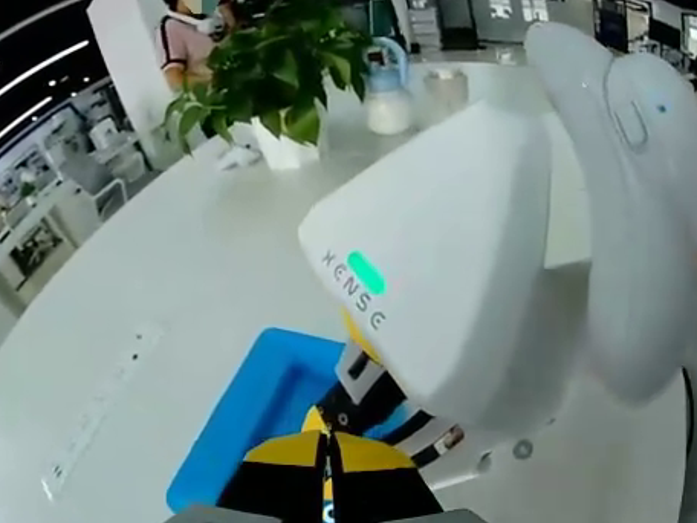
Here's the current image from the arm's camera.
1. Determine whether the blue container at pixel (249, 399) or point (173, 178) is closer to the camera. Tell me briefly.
It's the blue container at pixel (249, 399).
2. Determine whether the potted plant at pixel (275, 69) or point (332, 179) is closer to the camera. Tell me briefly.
It's the potted plant at pixel (275, 69).
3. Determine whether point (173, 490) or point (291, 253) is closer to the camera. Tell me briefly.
It's point (173, 490).
